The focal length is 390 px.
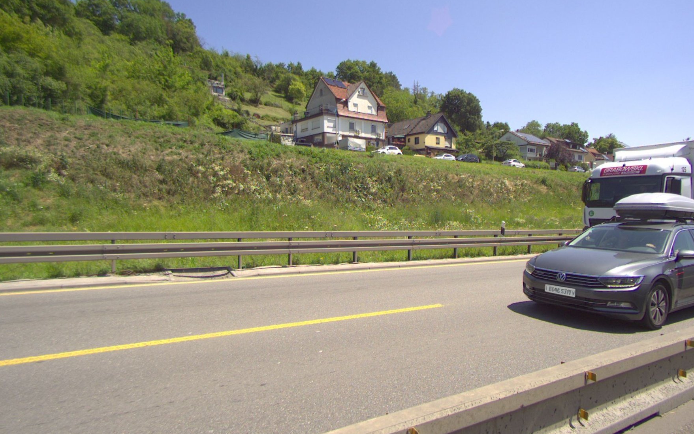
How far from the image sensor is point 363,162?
2910 centimetres

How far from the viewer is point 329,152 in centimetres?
3049

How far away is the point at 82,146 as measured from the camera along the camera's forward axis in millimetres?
19232

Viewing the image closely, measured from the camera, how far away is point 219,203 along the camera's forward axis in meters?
19.3

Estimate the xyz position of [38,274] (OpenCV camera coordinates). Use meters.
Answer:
(-6.29, 1.11, 7.97)

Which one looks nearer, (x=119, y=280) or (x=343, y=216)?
(x=119, y=280)

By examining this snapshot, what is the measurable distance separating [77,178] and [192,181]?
4808 mm

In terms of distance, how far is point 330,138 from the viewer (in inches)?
2354

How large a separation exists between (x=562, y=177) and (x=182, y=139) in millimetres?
52519

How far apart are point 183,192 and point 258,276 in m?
13.2

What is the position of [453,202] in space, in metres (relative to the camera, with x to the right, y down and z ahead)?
(8.37, -1.10, 30.52)

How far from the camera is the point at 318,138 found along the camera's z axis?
58.1m

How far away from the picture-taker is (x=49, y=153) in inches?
679

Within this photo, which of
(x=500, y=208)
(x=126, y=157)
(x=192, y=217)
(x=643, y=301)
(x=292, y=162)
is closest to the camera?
(x=643, y=301)

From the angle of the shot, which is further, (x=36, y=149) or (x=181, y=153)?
(x=181, y=153)

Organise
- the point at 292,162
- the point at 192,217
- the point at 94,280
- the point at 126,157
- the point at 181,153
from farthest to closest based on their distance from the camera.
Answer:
the point at 292,162
the point at 181,153
the point at 126,157
the point at 192,217
the point at 94,280

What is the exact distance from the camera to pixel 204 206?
19220 millimetres

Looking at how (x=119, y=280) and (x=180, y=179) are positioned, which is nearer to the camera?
(x=119, y=280)

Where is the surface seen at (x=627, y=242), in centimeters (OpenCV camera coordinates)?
(558, 49, 770)

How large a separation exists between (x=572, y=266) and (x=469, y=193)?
1217 inches

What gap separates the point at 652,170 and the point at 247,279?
1340 cm

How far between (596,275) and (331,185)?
20.2 metres

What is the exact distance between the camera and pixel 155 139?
22295 mm
